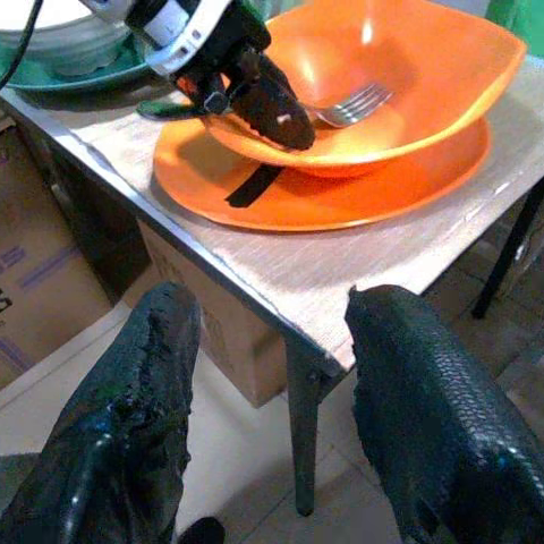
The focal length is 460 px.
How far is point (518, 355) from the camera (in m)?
0.864
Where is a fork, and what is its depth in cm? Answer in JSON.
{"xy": [363, 102], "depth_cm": 31.6}
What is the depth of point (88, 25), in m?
0.383
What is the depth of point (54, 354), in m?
1.019
